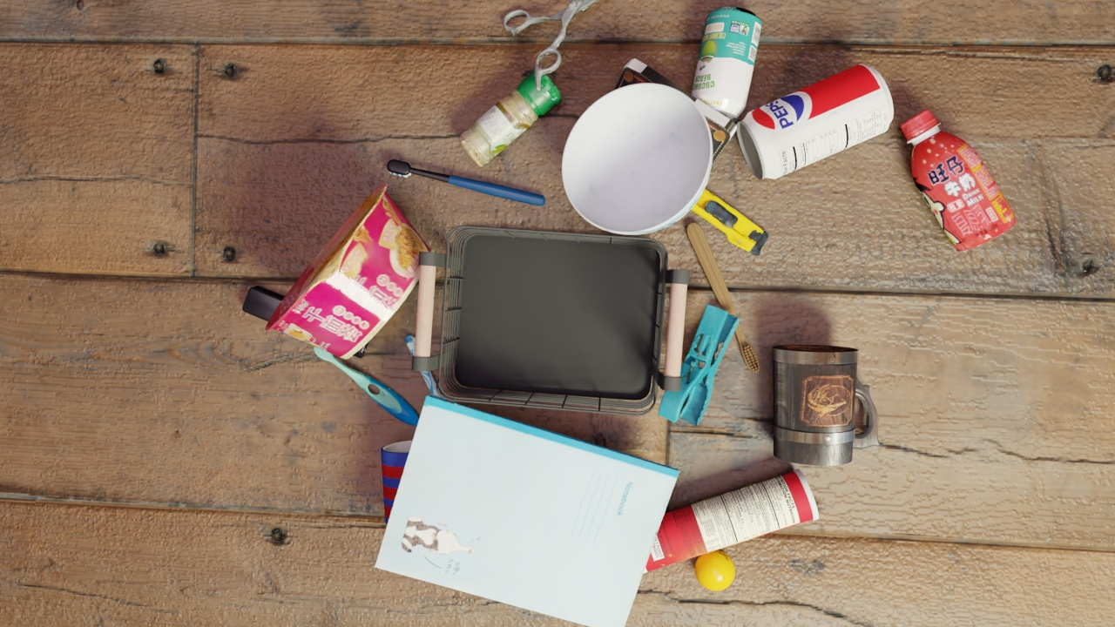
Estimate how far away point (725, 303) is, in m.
0.806
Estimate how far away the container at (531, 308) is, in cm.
76.8
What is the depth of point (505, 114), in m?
0.787
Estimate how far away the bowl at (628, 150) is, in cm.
76.5
